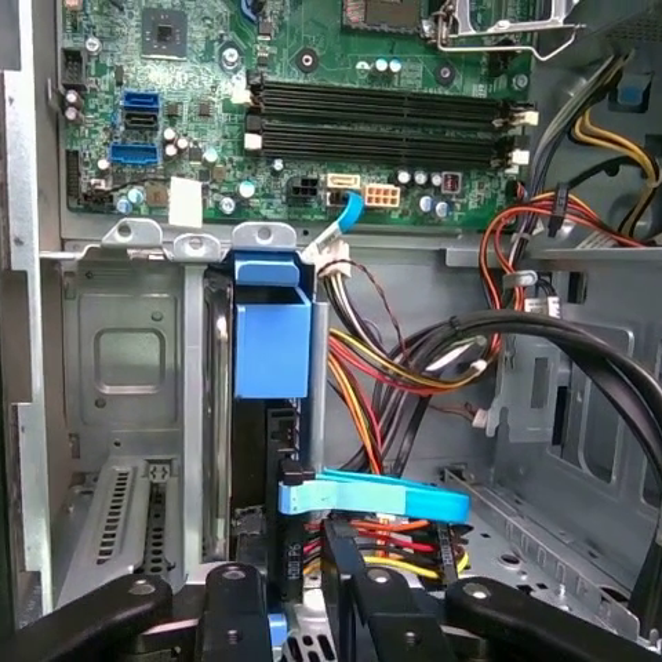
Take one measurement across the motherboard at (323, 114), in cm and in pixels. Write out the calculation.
Real size ≈ 23.7 cm
Edges: (61, 114), (531, 114)
Apparent size = 531 - 61 = 470 px
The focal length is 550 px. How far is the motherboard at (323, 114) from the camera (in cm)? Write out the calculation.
Depth = focal length · real size / apparent size = 550 · 23.7 / 470 = 27.7 cm
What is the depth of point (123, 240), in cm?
13.9
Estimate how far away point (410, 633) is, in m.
0.085
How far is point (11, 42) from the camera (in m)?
0.121
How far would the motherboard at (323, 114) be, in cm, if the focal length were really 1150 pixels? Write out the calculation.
Depth = focal length · real size / apparent size = 1150 · 23.7 / 470 = 58.0 cm
